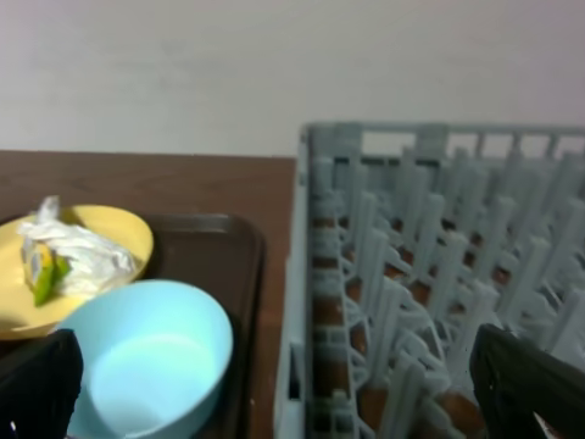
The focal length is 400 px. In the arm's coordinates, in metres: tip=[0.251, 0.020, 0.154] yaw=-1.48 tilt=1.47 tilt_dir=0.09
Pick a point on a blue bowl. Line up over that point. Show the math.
Blue bowl: pixel (150, 359)
Going straight down, the gripper lands: below the picture
Gap right in the picture ≈ -0.091 m
Gap up in the picture ≈ 0.130 m
Picture right, in the arm's axes = (cos(yaw), sin(yaw)) = (cos(-1.48), sin(-1.48)) = (0.091, -0.996)
Picture up, in the arm's axes = (-sin(yaw), cos(yaw)) = (0.996, 0.091)
Move = gap right × picture right + gap up × picture up = -0.091 × (0.091, -0.996) + 0.130 × (0.996, 0.091) = (0.121, 0.102) m
Goal = tip + move = (0.251, 0.020) + (0.121, 0.102) = (0.372, 0.122) m
Distance to move = √(0.121² + 0.102²) = 0.158 m
Lined up before the move (within 0.02 m)? 0.158 ≥ 0.02, so no
